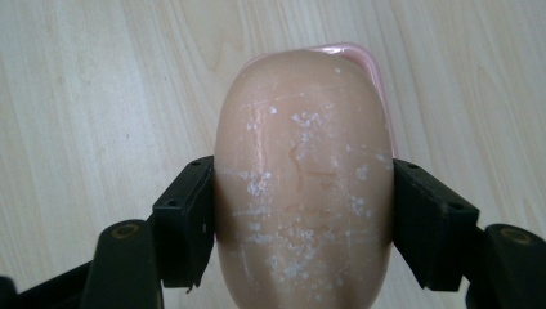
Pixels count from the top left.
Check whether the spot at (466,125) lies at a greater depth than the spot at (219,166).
yep
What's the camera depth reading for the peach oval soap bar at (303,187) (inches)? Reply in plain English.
It's roughly 2.7 inches from the lens.
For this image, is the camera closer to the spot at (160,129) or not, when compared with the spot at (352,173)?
nope
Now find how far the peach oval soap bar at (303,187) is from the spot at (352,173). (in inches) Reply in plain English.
Around 0.5 inches, point to point.
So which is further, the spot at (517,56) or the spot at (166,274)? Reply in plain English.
Farther: the spot at (517,56)
